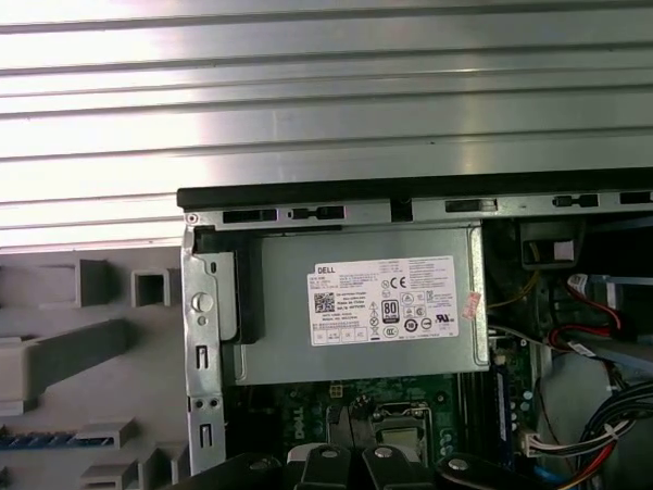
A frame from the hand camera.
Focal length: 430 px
(1) Camera distance of pixel x=192, y=179? A rough figure will do.
Solution: 38 cm
(2) Give the depth of pixel x=52, y=67 relative to the camera. A rough figure will do.
Solution: 39 cm
(3) Which is farther from the spot the photo was taken from, pixel x=265, y=205 or pixel x=115, y=365?
Solution: pixel x=115, y=365
(4) does pixel x=373, y=266 sit further than 50 cm away from the lens
(yes/no)
Solution: no
(5) depth of pixel x=480, y=302
A rough figure will do.
Solution: 23 cm
(6) Next, the distance between pixel x=52, y=67 and pixel x=265, y=205. A rough figure will do.
Solution: 31 cm
